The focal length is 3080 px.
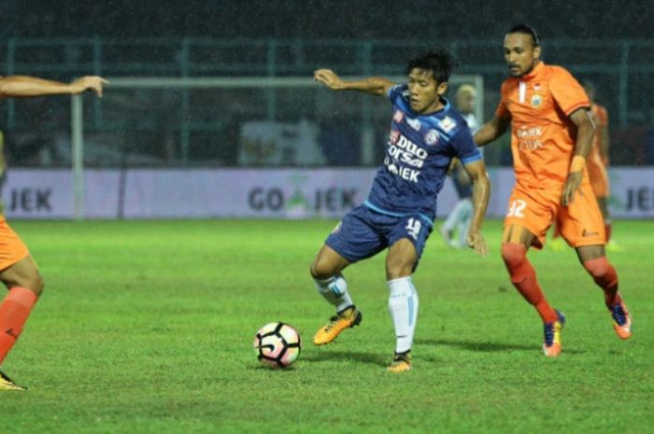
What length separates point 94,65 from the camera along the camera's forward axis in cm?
6487

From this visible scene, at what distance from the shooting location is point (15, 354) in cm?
2011

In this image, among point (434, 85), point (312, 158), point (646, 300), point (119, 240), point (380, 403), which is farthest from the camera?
point (312, 158)

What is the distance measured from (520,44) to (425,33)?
55.0 meters

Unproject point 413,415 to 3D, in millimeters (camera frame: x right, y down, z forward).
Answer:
(425, 978, 15117)

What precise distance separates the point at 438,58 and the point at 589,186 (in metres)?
2.56

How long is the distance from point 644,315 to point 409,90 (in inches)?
285

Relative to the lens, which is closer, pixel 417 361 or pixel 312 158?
pixel 417 361

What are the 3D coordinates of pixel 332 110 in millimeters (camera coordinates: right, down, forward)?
(108, -2231, 64437)

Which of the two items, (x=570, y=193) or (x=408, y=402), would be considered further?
(x=570, y=193)

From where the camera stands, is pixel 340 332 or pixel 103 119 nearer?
pixel 340 332

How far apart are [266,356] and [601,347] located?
3.30m

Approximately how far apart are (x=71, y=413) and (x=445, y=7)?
199 feet

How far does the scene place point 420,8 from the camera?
2965 inches

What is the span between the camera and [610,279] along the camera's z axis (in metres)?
20.8

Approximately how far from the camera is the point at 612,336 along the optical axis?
878 inches

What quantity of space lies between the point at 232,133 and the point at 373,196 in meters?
42.9

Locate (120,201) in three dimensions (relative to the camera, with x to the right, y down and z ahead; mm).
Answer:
(-4009, -308, 59594)

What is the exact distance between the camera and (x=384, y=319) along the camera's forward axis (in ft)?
82.1

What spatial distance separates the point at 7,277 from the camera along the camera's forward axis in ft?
54.7

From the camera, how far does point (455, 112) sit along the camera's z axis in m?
19.2

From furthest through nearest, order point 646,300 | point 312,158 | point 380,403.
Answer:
point 312,158, point 646,300, point 380,403

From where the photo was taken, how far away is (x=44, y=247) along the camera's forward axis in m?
42.6
